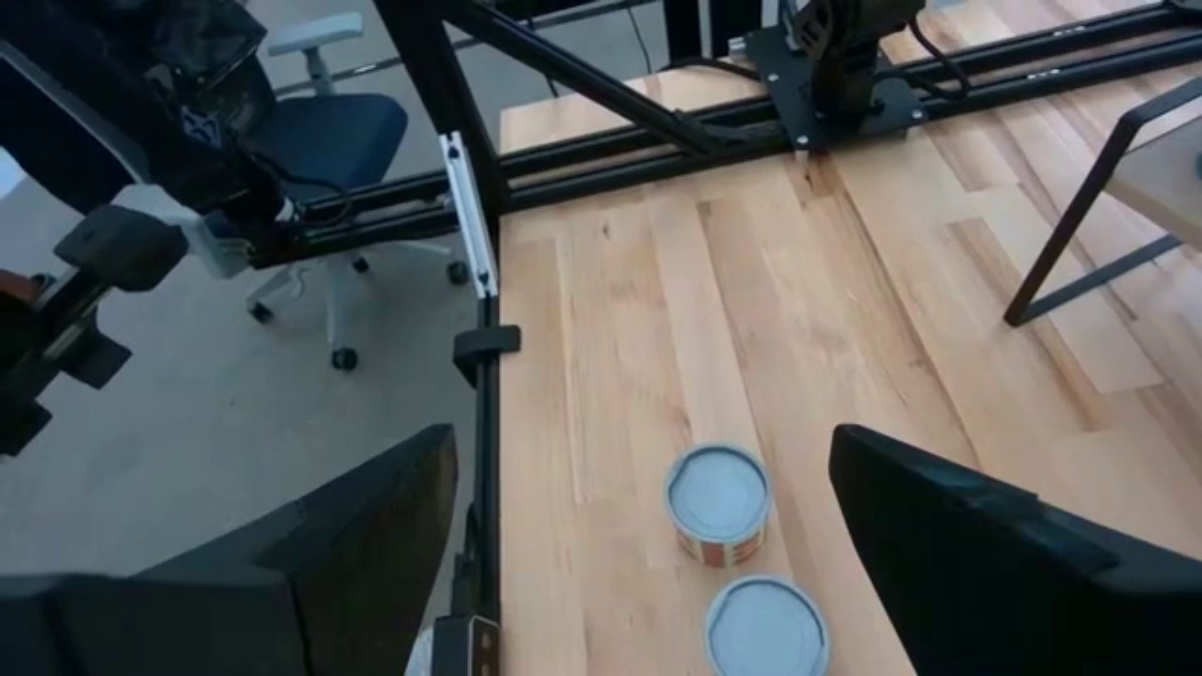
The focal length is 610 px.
Question: how wide would u say the can at pixel <716, 487> is
Answer: Around 6cm across.

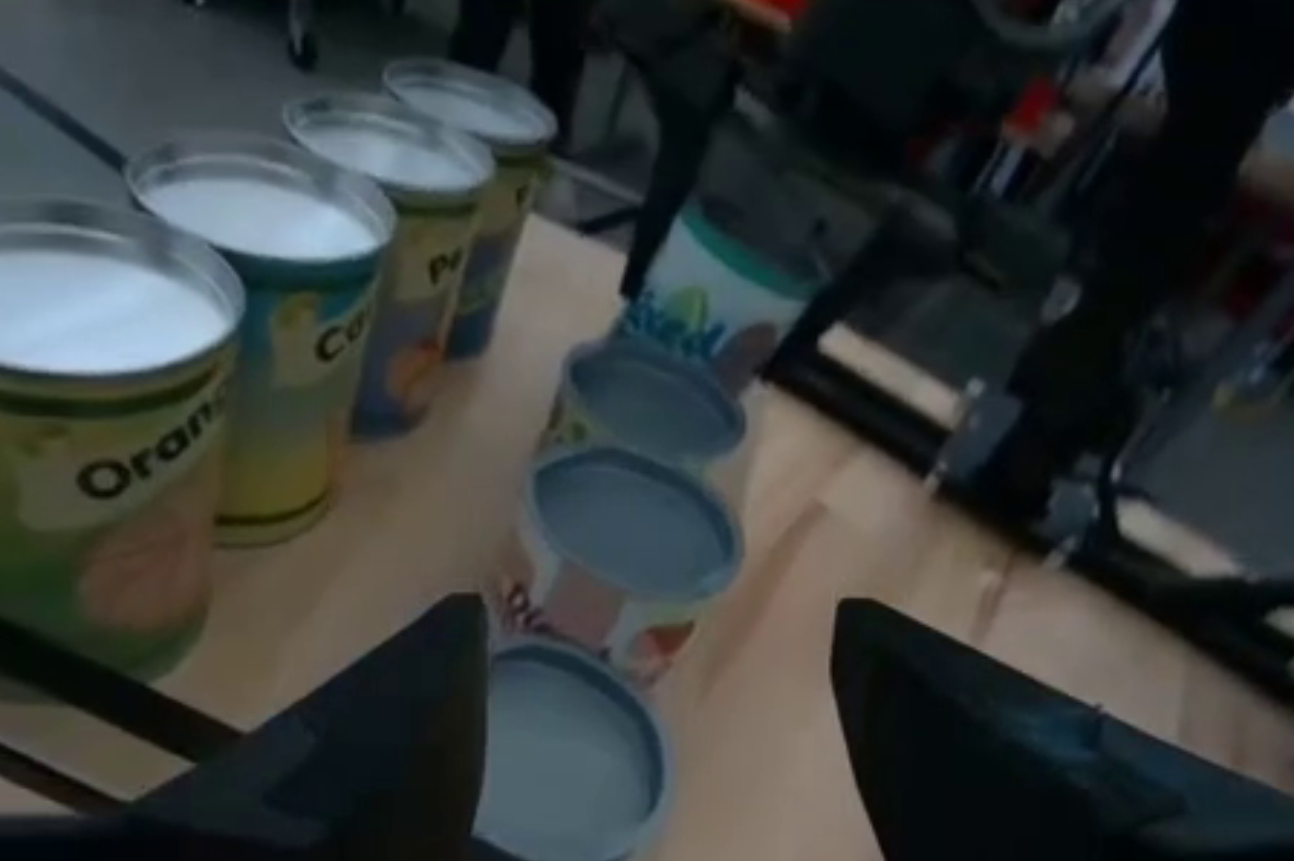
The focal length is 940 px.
Question: how wide would u say the silvery-topped cylindrical tin at pixel <619, 561> is
Answer: Around 5cm across.

